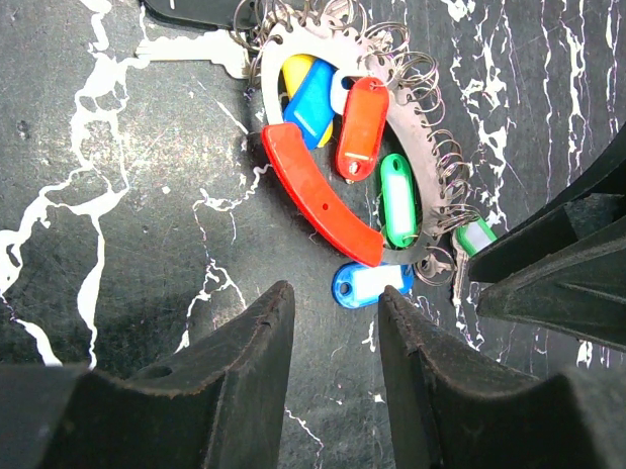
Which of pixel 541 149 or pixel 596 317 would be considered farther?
pixel 541 149

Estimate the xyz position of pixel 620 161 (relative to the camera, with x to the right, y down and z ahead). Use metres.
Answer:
(0.137, -0.033, 0.185)

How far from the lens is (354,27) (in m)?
0.213

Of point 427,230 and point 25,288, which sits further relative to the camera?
point 427,230

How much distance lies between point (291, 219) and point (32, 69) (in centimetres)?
10.9

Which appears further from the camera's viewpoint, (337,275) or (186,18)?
(337,275)

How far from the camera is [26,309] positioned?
153mm

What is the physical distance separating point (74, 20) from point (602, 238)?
212mm

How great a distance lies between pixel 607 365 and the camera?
0.359 meters

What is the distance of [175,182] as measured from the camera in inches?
6.90

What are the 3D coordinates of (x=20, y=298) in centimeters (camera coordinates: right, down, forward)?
(-9.8, 2.2, 15.2)

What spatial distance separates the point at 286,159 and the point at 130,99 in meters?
0.061

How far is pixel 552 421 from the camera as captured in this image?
3.3 cm

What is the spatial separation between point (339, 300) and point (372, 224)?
0.043 m

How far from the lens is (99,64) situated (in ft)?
0.527

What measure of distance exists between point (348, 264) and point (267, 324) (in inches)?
4.67

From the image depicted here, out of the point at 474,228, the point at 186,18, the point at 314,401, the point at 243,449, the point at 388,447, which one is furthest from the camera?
the point at 474,228

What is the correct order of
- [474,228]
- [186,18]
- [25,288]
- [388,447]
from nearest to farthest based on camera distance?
[25,288] < [186,18] < [388,447] < [474,228]

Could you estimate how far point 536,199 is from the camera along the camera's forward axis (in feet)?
0.971

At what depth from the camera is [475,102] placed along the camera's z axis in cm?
26.0

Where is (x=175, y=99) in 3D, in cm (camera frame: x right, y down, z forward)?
(-5.3, -5.3, 17.4)

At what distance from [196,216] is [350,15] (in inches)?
4.80

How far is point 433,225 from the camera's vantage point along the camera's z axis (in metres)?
0.237
